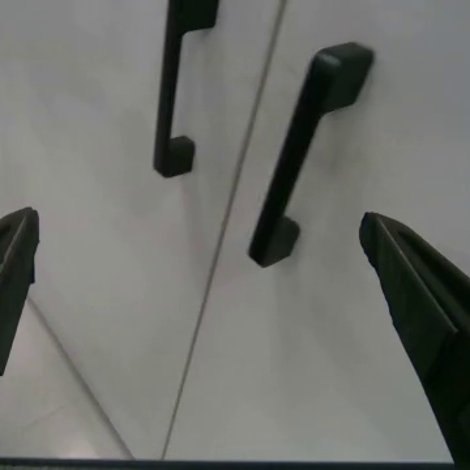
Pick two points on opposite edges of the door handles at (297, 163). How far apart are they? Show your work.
Actual size ~ 9.3 cm
Opposite edges: (256, 261), (349, 44)
Apparent size = sqrt((349 - 256)**2 + (261 - 44)**2) = 236 px
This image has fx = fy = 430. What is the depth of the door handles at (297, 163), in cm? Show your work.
Distance = focal length * actual size / apparent size = 430 * 9.3 / 236 = 16.9 cm
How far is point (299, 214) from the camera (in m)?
0.19
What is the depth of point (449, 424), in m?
0.09
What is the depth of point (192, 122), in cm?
22.9
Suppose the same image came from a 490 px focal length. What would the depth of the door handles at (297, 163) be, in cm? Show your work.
Distance = focal length * actual size / apparent size = 490 * 9.3 / 236 = 19.3 cm
